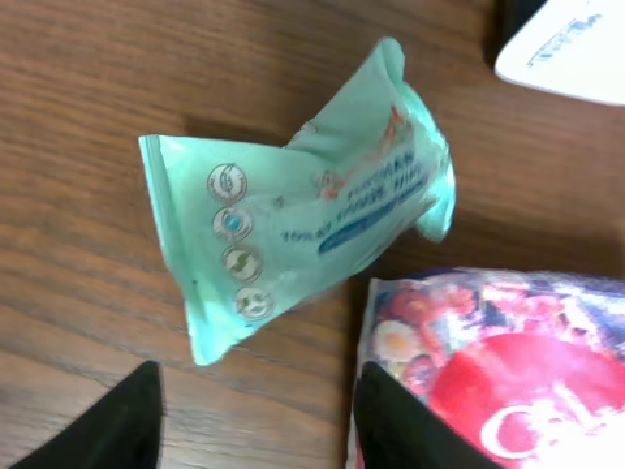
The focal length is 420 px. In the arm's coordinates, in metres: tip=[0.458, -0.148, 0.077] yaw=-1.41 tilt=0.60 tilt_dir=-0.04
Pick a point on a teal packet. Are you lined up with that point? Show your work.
Teal packet: pixel (280, 219)
Spot straight below the gripper: (230, 349)
Gap right in the picture ≈ 0.014 m
Gap up in the picture ≈ 0.045 m
Picture right, in the arm's axes = (cos(yaw), sin(yaw)) = (cos(-1.41), sin(-1.41)) = (0.160, -0.987)
Picture up, in the arm's axes = (-sin(yaw), cos(yaw)) = (0.987, 0.160)
Move = gap right × picture right + gap up × picture up = 0.014 × (0.160, -0.987) + 0.045 × (0.987, 0.160) = (0.047, -0.007) m
Goal = tip + move = (0.458, -0.148) + (0.047, -0.007) = (0.505, -0.155) m
Distance to move = √(0.047² + (-0.007)²) = 0.048 m
Lined up (within 0.02 m)? 0.048 ≥ 0.02, so no
